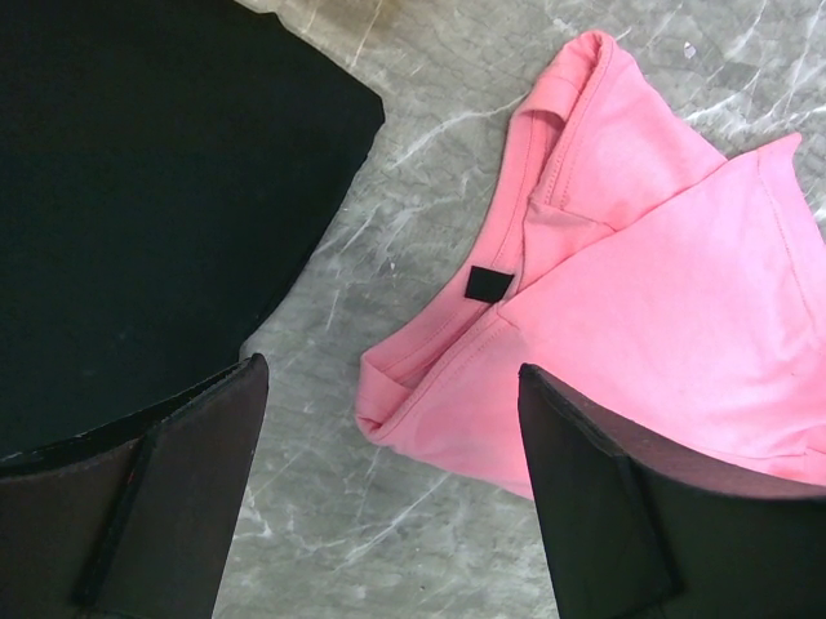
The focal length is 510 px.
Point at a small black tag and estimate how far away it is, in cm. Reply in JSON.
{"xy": [488, 284], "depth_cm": 24.2}
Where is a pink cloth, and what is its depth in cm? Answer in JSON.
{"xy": [666, 261], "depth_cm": 25.7}
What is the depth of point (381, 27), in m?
0.213
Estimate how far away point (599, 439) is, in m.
0.089
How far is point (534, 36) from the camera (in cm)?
22.7
